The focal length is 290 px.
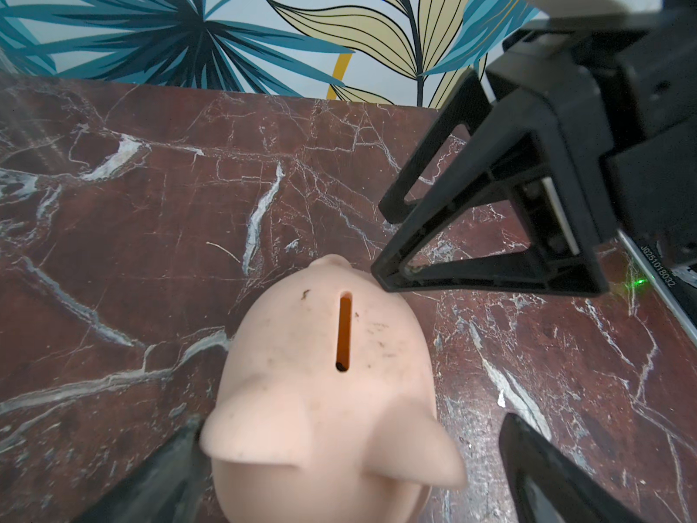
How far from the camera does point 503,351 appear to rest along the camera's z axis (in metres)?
0.225

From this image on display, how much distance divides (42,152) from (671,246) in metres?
0.435

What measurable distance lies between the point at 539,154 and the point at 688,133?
3.1 centimetres

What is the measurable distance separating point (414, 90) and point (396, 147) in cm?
16.6

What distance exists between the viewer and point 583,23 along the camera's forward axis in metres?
0.089

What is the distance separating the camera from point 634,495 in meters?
0.183

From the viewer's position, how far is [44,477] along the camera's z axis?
0.157m

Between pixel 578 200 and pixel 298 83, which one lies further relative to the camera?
pixel 298 83

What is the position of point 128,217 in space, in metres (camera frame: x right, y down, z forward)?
(-0.185, -0.035, 0.250)

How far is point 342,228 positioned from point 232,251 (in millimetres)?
97

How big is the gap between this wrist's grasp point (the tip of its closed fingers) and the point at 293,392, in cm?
2.2

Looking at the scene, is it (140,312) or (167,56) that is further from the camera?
(167,56)

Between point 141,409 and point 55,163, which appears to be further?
point 55,163

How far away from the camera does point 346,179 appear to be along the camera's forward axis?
0.308 m

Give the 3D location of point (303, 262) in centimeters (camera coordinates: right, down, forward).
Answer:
(-3.7, 0.1, 24.7)

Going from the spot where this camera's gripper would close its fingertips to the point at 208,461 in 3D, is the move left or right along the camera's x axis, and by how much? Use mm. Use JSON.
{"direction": "left", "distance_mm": 48}

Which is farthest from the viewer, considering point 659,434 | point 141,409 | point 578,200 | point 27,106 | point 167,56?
point 167,56

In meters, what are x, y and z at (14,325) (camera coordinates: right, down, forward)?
(-0.217, 0.039, 0.194)

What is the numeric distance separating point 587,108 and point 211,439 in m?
0.124

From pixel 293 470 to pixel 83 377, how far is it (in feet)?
0.572

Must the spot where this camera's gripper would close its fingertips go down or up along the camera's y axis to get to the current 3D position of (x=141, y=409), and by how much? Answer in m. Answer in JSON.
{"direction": "down", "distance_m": 0.033}

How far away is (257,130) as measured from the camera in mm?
334

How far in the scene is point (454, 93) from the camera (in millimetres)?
140

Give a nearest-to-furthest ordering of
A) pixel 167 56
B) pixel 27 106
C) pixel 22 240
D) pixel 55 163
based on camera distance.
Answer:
pixel 22 240, pixel 55 163, pixel 27 106, pixel 167 56

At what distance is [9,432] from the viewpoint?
0.165m

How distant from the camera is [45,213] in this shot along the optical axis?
24.2cm

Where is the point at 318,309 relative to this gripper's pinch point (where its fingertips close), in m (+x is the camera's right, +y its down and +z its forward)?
(-0.014, -0.032, 0.022)
